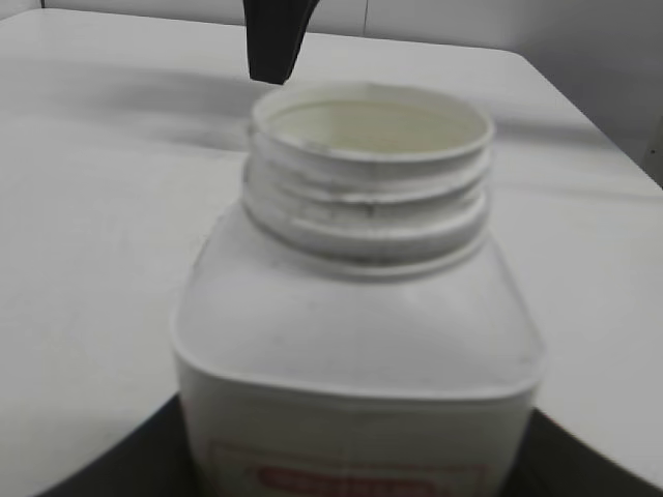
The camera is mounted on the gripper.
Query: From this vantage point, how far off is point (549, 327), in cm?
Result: 21.1 centimeters
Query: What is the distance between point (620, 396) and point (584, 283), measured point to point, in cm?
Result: 6.8 centimeters
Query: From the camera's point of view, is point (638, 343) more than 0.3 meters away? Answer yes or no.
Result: No
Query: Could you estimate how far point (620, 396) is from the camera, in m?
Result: 0.184 meters
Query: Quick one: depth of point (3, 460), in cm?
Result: 14.0 centimeters
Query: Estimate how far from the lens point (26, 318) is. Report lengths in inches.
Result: 7.4 inches
